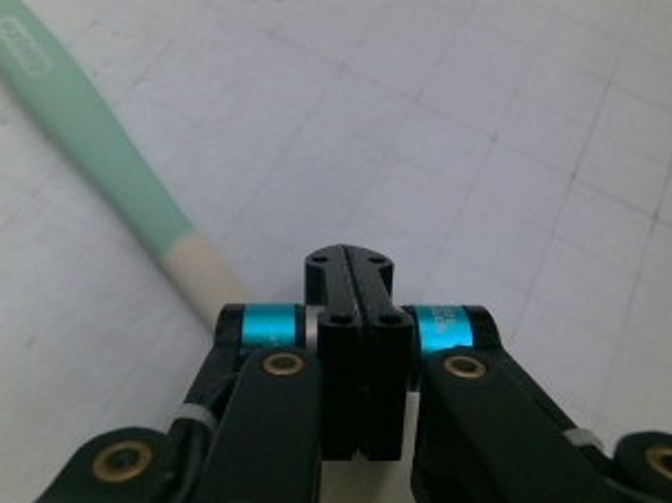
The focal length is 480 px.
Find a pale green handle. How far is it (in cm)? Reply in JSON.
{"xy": [54, 87], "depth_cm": 12.9}
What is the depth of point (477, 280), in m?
0.119
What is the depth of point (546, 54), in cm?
14.9
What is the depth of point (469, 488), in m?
0.056
